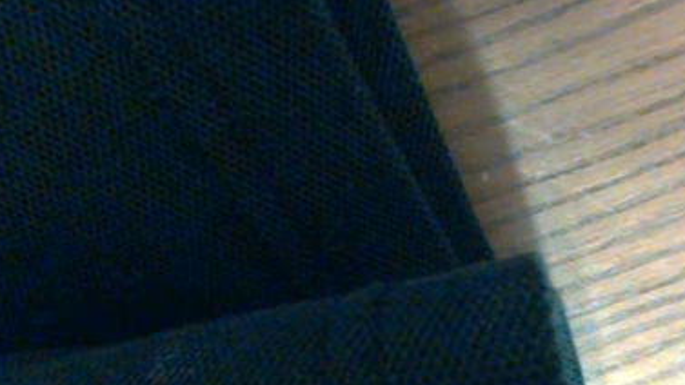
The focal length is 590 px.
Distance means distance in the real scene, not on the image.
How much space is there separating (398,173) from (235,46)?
24mm

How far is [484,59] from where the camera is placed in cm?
6.9

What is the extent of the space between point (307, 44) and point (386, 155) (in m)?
0.02

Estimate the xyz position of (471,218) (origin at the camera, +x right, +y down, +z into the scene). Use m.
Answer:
(0.017, 0.003, 0.077)

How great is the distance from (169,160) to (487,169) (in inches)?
1.56

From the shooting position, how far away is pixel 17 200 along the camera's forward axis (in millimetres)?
70

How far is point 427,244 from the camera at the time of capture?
7.5cm

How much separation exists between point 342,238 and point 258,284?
0.01m

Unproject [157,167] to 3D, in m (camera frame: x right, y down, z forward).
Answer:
(-0.022, -0.003, 0.070)

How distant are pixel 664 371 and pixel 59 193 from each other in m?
0.10

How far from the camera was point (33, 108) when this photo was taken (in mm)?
66

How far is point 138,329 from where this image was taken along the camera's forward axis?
0.258ft

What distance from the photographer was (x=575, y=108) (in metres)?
0.07

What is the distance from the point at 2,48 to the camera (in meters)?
0.06

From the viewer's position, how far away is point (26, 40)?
0.06 m

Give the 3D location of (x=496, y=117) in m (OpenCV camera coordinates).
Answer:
(0.019, -0.009, 0.073)

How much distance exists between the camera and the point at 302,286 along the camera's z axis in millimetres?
77

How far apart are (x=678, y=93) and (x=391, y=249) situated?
0.134 ft
